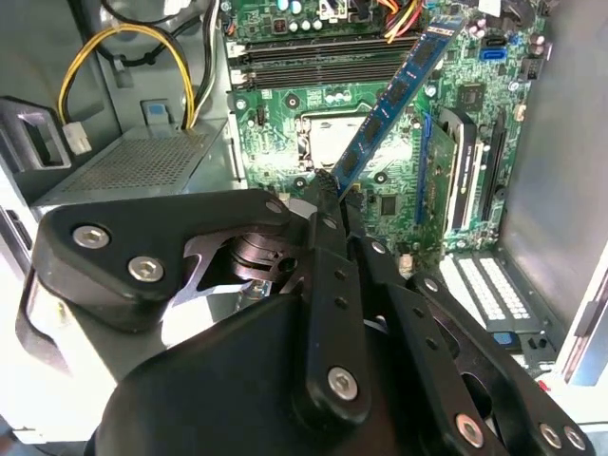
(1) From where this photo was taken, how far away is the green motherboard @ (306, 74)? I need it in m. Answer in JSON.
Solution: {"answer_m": 0.297}
